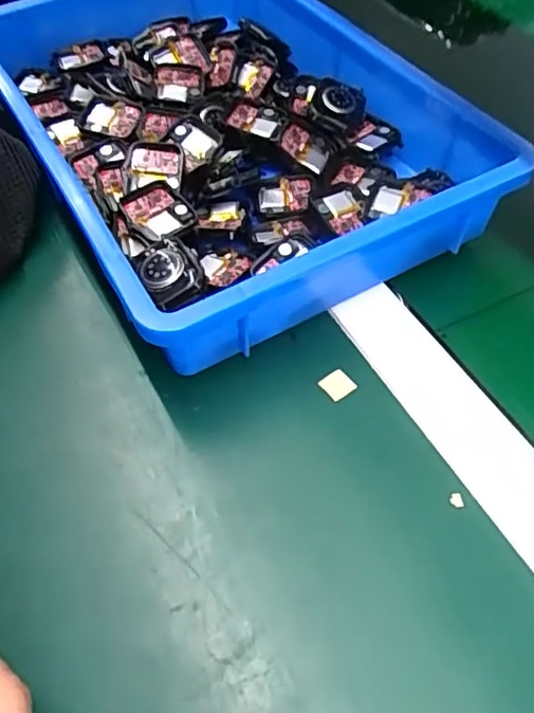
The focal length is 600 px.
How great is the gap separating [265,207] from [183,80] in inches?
5.27

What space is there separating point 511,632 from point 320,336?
173 millimetres

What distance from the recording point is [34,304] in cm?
37.2

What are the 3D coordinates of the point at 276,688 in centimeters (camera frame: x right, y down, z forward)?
(0.4, 13.5, 24.8)

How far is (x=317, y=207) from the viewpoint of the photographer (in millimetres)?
378

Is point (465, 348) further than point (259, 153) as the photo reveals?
No

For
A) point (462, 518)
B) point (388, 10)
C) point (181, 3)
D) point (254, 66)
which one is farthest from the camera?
point (388, 10)

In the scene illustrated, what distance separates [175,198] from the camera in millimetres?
373

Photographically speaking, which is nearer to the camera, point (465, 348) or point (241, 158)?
point (465, 348)

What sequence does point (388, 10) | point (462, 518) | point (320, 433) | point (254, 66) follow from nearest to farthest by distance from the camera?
point (462, 518) < point (320, 433) < point (254, 66) < point (388, 10)

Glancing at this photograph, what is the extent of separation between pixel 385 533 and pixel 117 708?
0.135 m

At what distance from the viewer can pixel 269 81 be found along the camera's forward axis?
0.449m

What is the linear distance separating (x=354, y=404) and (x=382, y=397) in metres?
0.016

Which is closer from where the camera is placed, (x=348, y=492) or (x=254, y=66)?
(x=348, y=492)

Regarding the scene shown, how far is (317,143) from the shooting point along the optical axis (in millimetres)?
425

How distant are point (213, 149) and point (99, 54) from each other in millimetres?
162

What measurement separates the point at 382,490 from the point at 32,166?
0.296 meters

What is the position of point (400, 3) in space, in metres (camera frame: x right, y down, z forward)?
(0.188, -0.498, 0.838)

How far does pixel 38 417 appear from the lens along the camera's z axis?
1.089 ft

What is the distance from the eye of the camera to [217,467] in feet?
1.010

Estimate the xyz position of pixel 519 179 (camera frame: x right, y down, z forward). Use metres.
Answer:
(0.143, -0.100, 0.338)

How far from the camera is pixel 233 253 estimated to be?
1.202 ft

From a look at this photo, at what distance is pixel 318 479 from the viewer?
0.301 m
